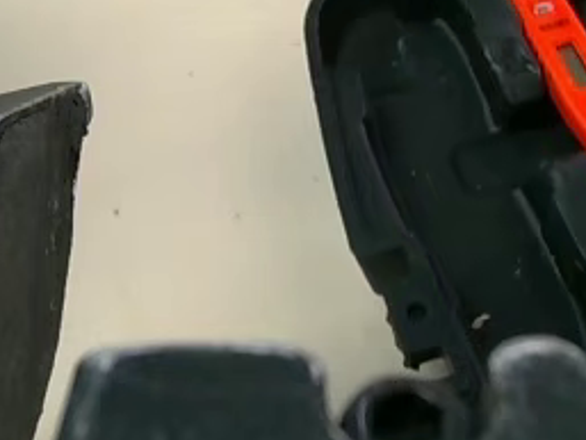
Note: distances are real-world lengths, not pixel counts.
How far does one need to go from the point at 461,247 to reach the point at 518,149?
37 mm

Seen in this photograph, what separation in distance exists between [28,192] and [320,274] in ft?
0.590

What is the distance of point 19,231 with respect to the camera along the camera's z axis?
0.254ft

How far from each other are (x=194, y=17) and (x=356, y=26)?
6.4 centimetres

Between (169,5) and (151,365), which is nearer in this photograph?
(151,365)

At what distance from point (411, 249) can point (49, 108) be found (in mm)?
149

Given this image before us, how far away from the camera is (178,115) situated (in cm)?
29.3

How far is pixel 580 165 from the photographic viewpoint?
0.240 m

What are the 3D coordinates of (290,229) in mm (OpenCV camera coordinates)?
(0, 2, 266)

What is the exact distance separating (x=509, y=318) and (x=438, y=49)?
9.3 centimetres

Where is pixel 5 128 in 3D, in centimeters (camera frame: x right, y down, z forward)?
(-2.4, -0.8, 7.6)

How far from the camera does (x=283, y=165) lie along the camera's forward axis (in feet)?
0.910

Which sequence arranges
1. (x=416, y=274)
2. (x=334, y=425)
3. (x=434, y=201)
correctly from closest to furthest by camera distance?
(x=334, y=425)
(x=416, y=274)
(x=434, y=201)

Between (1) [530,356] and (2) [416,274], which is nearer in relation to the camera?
(1) [530,356]

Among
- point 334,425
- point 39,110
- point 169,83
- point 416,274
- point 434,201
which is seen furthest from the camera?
point 169,83

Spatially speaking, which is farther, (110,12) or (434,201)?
(110,12)

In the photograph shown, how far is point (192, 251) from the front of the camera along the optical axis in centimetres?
26.6

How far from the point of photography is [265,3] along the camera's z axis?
314 mm

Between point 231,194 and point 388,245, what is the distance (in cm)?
6.4

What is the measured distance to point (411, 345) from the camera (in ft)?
0.700

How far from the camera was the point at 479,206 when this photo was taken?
256 mm

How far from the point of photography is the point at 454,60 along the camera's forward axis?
0.925 feet

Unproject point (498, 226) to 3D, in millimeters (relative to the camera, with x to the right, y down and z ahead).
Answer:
(57, 1, 252)
